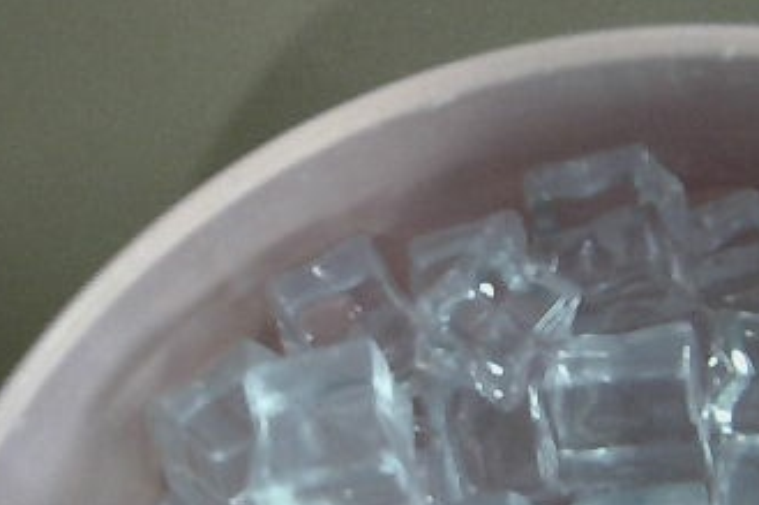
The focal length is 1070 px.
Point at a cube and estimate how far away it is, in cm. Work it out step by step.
Location: (331, 453)
Endpoints: (252, 459), (412, 437)
Span in the image = √((412 - 252)² + (459 - 437)²) = 162 px
Real span ≈ 2.4 cm
Distance = focal length · real span / span in the image = 1070 · 2.4 / 162 = 15.9 cm
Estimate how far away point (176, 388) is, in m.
0.18
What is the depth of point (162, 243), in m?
0.12
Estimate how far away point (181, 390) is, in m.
0.18
